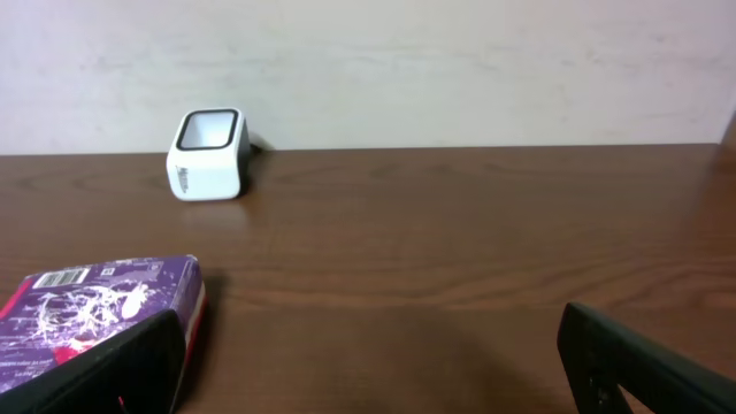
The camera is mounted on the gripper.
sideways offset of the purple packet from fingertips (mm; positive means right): -194
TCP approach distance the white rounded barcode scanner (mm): 373
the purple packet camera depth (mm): 249
